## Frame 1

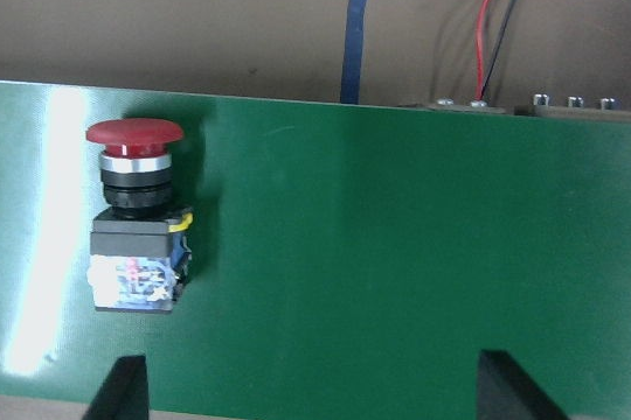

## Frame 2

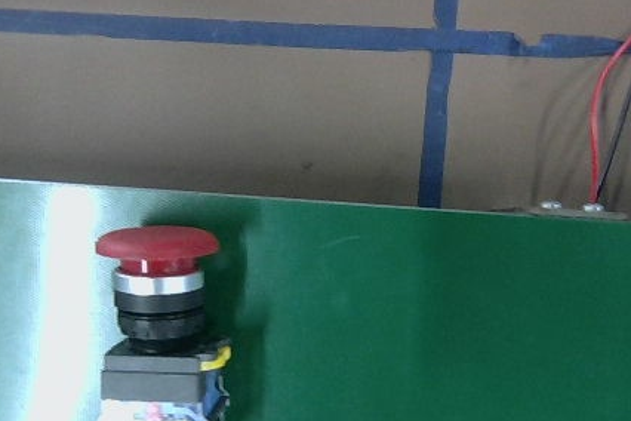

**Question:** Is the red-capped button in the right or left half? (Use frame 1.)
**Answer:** left

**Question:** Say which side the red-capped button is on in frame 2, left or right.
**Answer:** left

